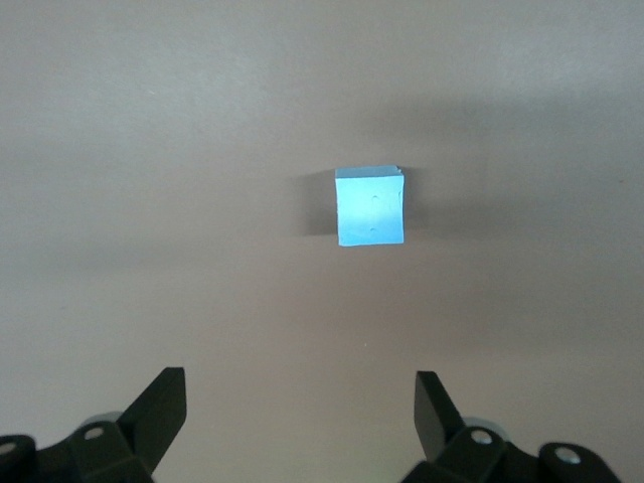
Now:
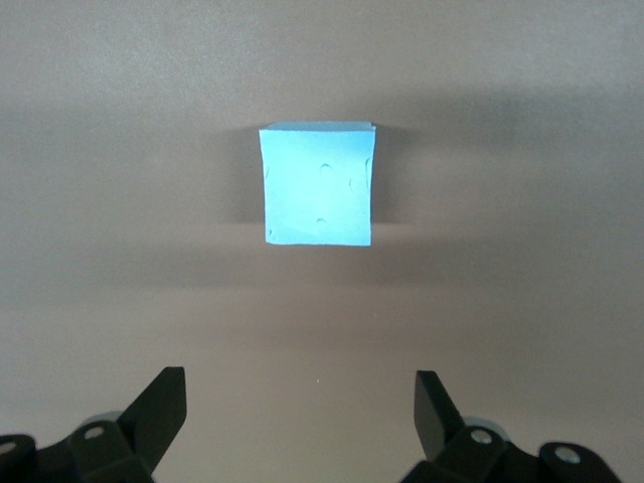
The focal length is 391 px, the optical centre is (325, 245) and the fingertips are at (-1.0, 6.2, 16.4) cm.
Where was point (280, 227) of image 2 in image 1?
[348, 236]
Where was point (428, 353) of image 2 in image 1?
[441, 324]
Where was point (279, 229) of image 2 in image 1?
[347, 237]
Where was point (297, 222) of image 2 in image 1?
[358, 232]
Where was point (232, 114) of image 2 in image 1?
[306, 165]
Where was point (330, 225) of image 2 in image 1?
[379, 232]
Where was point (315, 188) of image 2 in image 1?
[370, 210]
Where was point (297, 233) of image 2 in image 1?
[358, 238]
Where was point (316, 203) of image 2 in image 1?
[370, 219]
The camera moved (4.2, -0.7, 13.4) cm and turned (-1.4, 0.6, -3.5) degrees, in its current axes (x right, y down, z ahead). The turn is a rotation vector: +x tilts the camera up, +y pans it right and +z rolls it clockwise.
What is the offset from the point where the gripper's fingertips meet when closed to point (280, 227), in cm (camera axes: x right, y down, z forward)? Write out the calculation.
In image 1: (348, 236)
Lens distortion: small
Corrected for the turn = (348, 236) rotated by (1.4, -0.6, 3.5) degrees = (345, 228)
Parallax in x = 345 - 280 = 65 px
Pixels from centre = 345 - 325 = 20 px
Depth = (focal length * move right - pixels from centre * move ahead) / parallax = (391 * 4.2 - 20 * 13.4) / 65 = (1642.2 - 268) / 65 = 1374.2 / 65 = 21.1 cm
Right of the camera = (x - centre x) * depth / focal length = (280 - 325) * 21.1 / 391 = -2.4 cm
Down from the camera = (y - centre y) * depth / focal length = (227 - 245) * 21.1 / 391 = -1.0 cm
From the fingertips = (right, down, depth) - fingertips = (-2.4, -1.0, 21.1) - (-1.0, 6.2, 16.4) = (-1.4, -7.2, 4.7) cm
If I closed now, would that point be between the fingertips? no
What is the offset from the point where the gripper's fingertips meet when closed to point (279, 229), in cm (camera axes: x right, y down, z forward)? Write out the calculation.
In image 1: (347, 237)
Lens distortion: small
Corrected for the turn = (347, 237) rotated by (1.4, -0.6, 3.5) degrees = (344, 229)
Parallax in x = 344 - 279 = 65 px
Pixels from centre = 344 - 325 = 19 px
Depth = (focal length * move right - pixels from centre * move ahead) / parallax = (391 * 4.2 - 19 * 13.4) / 65 = (1642.2 - 254.6) / 65 = 1387.6 / 65 = 21.3 cm
Right of the camera = (x - centre x) * depth / focal length = (279 - 325) * 21.3 / 391 = -2.5 cm
Down from the camera = (y - centre y) * depth / focal length = (229 - 245) * 21.3 / 391 = -0.9 cm
From the fingertips = (right, down, depth) - fingertips = (-2.5, -0.9, 21.3) - (-1.0, 6.2, 16.4) = (-1.5, -7.1, 4.9) cm
If I closed now, would that point be between the fingertips? no
